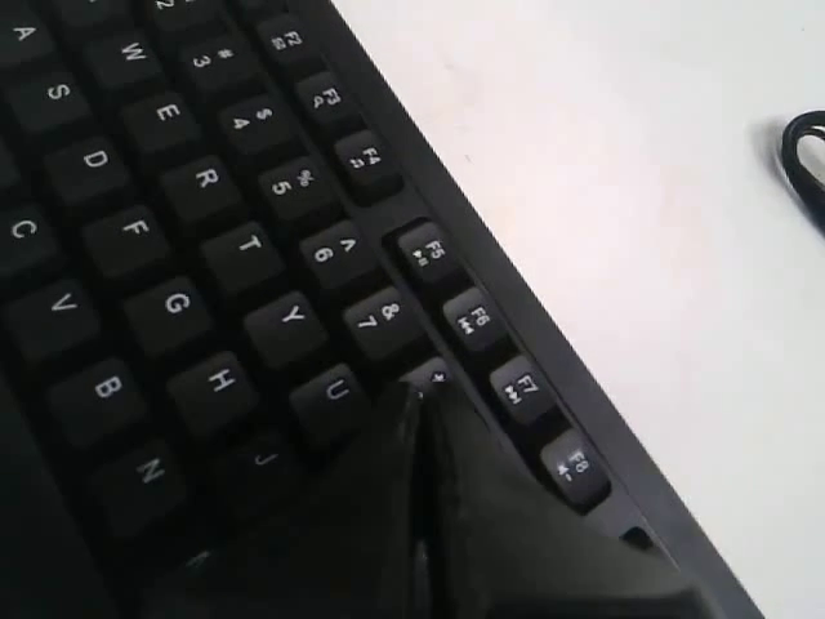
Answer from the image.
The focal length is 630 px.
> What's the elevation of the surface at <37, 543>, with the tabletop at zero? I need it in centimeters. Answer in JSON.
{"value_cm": 2.1}
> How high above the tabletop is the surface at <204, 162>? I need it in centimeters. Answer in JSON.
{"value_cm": 2.3}
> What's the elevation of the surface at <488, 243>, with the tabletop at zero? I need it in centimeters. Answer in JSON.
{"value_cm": 2.3}
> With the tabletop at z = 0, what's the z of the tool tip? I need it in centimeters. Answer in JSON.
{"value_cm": 3.4}
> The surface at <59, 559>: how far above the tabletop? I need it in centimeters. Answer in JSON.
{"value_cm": 2.1}
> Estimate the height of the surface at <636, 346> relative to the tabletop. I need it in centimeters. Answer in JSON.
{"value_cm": 0.0}
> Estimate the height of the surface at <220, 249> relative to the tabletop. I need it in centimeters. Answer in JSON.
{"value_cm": 2.3}
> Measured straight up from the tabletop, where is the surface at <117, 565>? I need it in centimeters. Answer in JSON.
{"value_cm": 2.1}
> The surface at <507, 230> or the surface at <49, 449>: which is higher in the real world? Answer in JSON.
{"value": "surface at <49, 449>"}
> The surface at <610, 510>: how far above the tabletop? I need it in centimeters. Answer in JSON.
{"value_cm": 2.2}
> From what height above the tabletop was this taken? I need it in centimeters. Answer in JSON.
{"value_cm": 15.4}
